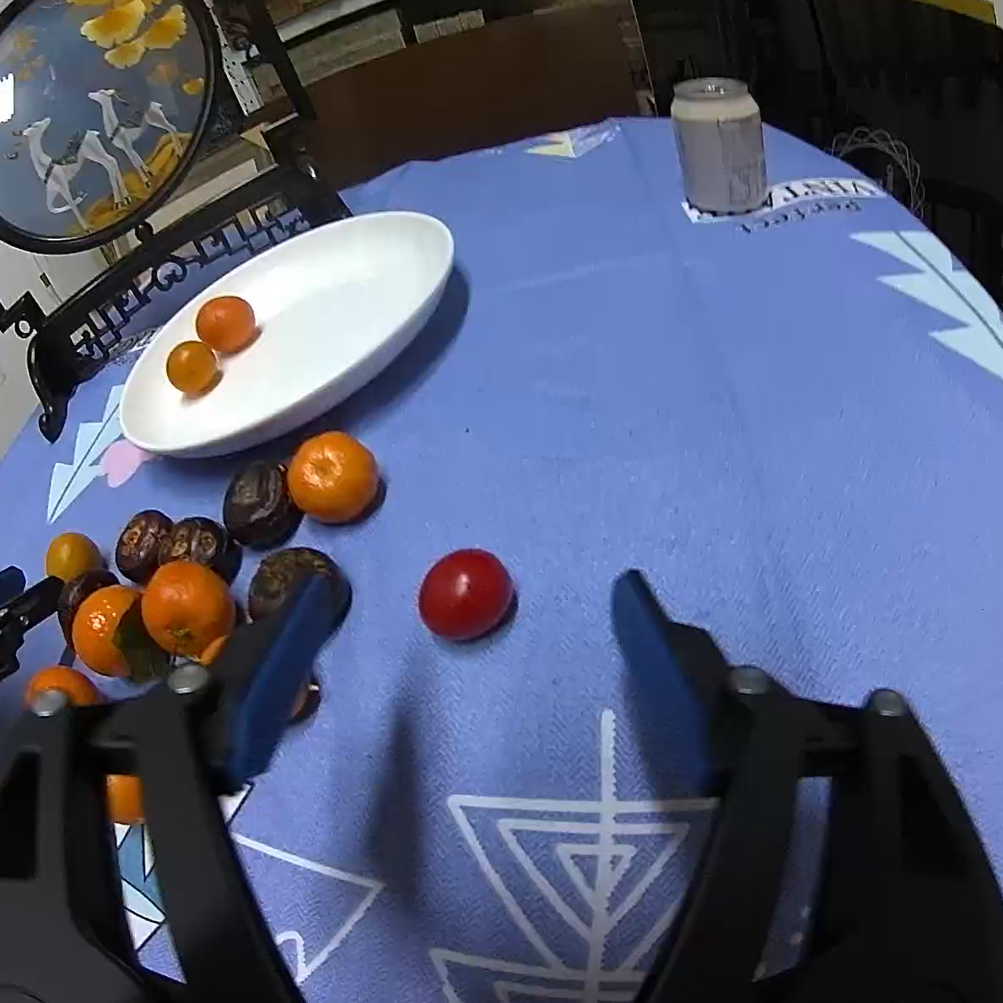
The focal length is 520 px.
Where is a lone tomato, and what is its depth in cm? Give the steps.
Location: (465, 593)
Edges: (434, 564), (498, 629)
Size in pixels = sqrt((498 - 434)**2 + (629 - 564)**2) = 91 px
Real size ~ 2.9 cm
Depth = focal length * real size / size in pixels = 520 * 2.9 / 91 = 16.6 cm
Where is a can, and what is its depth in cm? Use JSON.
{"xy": [719, 148], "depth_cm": 26.9}
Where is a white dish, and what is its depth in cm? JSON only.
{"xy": [366, 310], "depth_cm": 33.3}
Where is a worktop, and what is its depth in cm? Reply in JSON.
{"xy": [721, 412], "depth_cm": 19.6}
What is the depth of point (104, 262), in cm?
125.2
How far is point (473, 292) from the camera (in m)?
0.319
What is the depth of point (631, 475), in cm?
19.1
